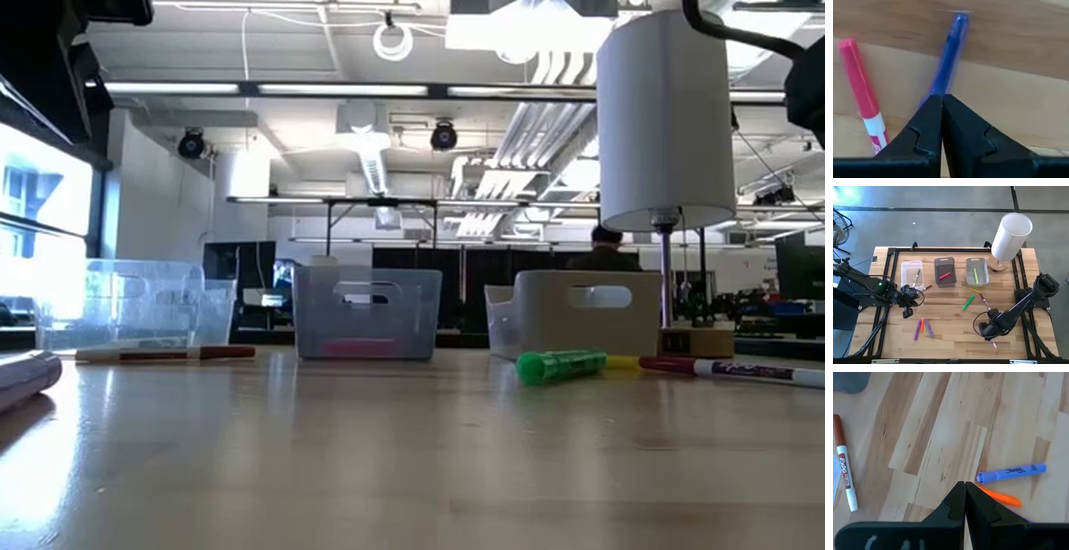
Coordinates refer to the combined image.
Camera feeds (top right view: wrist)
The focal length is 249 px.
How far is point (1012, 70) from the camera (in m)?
0.159
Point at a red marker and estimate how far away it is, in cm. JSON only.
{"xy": [857, 89], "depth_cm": 14.9}
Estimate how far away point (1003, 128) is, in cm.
17.3
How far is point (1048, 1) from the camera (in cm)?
14.6
